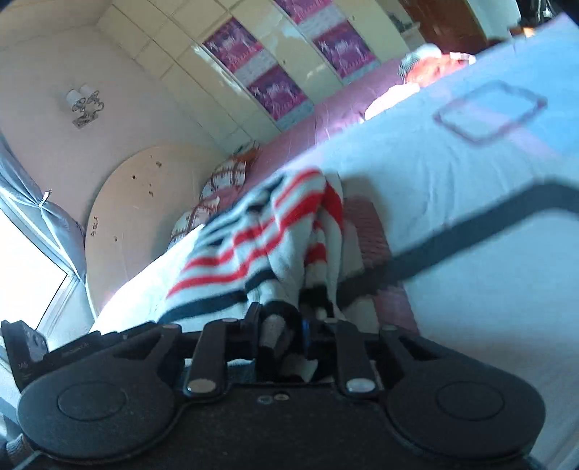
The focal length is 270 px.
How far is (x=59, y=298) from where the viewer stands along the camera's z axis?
942 millimetres

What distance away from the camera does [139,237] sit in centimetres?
136.9

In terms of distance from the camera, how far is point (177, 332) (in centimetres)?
8.5

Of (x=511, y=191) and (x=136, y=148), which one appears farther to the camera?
(x=136, y=148)

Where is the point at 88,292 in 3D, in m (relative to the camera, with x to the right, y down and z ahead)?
(-0.915, 0.213, 1.009)

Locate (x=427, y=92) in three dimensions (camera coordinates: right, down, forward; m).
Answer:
(0.213, -0.229, 0.308)

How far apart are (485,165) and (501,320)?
133 millimetres

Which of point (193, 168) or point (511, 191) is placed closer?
point (511, 191)

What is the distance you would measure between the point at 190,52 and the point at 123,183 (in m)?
1.48

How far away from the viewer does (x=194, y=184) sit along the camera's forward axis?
6.303 ft

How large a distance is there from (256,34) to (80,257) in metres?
2.16

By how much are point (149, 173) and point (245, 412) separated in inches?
73.23

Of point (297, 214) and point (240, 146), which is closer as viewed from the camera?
point (297, 214)

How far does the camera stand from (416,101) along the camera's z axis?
31.2 centimetres

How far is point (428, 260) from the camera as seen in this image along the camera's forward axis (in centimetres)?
16.1

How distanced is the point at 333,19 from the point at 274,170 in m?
1.58

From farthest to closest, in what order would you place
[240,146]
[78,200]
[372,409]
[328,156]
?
[240,146] > [78,200] > [328,156] > [372,409]

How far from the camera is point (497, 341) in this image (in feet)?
0.33

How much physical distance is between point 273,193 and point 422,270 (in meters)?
0.14

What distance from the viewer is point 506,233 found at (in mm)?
126

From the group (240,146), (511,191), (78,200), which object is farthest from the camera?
(240,146)

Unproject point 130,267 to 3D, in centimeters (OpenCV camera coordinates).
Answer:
(-80.6, 10.8, 125.5)

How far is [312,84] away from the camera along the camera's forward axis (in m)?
2.08
